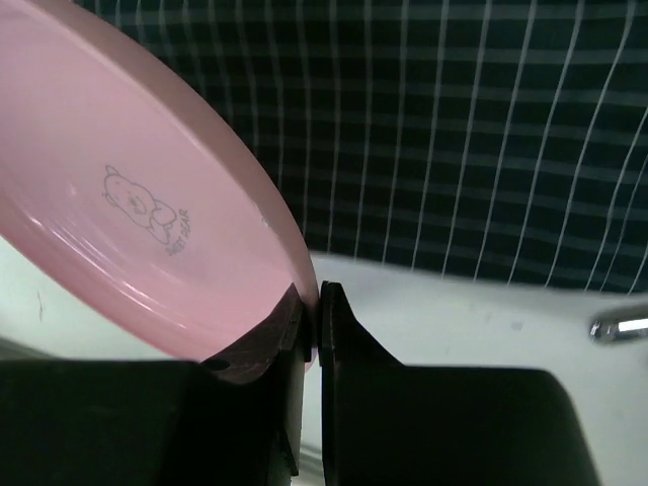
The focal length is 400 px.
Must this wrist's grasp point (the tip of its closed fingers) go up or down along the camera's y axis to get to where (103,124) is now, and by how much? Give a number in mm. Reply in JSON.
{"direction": "up", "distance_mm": 59}

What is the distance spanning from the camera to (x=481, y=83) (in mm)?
180

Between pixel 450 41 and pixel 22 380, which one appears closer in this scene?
pixel 22 380

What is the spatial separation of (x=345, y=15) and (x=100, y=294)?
192 millimetres

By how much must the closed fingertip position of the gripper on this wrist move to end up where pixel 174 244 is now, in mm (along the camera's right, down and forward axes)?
(-63, -17, 22)

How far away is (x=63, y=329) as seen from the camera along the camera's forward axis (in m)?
0.432

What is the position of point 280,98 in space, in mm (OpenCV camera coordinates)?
(-29, -79, 223)

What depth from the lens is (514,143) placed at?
0.613 ft

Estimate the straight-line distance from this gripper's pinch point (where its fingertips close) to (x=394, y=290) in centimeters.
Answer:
11.2

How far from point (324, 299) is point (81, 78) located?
10.1 centimetres

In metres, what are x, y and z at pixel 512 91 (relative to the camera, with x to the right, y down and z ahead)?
(0.081, -0.067, 0.177)

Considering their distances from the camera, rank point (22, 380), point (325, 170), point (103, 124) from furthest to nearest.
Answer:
point (325, 170) > point (103, 124) > point (22, 380)

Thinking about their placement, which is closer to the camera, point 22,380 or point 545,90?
point 22,380

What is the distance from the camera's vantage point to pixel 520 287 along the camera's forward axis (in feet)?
0.721

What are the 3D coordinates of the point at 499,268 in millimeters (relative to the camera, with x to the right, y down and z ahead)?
(89, 15, 211)

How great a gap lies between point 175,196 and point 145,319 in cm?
10.1

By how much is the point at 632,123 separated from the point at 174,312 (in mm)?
229

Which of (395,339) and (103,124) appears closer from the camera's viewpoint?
(103,124)

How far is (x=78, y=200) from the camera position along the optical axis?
0.183 metres

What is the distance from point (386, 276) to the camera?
0.818 feet

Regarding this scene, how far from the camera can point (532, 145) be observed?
18.4 cm

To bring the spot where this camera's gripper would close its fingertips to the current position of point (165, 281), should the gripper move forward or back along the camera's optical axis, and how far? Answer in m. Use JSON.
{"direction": "forward", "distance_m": 0.046}

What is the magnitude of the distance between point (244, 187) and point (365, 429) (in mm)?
79

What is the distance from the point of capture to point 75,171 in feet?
0.547

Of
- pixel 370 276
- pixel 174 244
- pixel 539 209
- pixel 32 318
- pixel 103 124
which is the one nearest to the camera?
pixel 103 124

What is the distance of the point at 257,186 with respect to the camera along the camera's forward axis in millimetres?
104

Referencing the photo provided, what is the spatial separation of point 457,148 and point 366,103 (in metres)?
0.052
